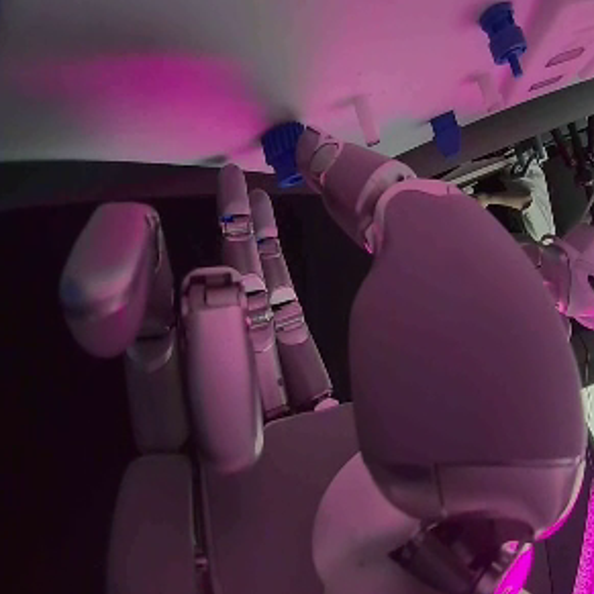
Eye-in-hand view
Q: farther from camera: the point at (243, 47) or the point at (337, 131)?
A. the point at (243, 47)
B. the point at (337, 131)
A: B
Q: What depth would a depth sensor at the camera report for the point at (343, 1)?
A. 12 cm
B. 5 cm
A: B
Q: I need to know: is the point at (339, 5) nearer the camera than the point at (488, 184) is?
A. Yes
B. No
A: A
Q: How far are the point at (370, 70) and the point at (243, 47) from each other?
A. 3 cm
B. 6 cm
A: B
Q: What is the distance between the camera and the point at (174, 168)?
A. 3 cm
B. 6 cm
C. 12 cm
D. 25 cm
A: C
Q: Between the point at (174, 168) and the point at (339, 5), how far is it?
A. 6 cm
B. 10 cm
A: B
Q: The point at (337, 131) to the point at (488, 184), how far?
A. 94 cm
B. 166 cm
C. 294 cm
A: B
